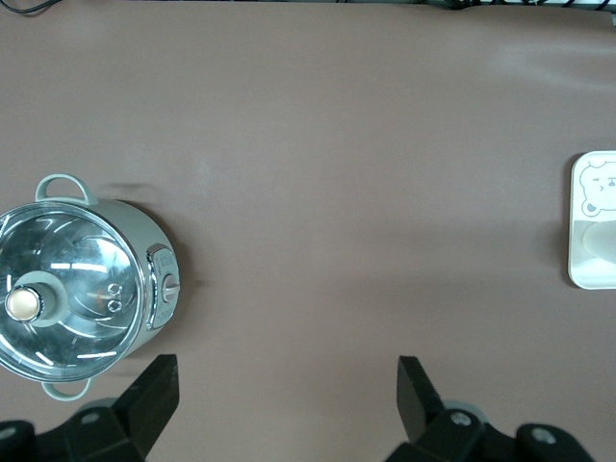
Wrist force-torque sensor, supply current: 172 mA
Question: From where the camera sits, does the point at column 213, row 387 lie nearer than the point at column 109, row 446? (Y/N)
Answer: N

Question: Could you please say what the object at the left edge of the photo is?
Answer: An electric cooking pot with a lid

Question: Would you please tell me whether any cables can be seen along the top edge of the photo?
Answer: Yes, some dark cables are visible along the top edge.

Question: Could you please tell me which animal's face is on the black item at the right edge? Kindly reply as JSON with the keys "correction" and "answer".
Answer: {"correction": "The item at the right edge is white, not black.", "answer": "It appears to be a bear."}

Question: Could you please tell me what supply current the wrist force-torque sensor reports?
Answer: 172 mA

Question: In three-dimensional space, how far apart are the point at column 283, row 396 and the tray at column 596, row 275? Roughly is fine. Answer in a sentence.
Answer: The point at column 283, row 396 and the tray at column 596, row 275 sit about 548 mm from each other.

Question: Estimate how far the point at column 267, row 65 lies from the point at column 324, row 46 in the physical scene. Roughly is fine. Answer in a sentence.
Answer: The actual distance between the point at column 324, row 46 and the point at column 267, row 65 is close to 96 mm.

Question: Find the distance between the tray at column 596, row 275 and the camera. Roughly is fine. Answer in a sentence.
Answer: In this image, the depth of the tray at column 596, row 275 is roughly 596 mm.

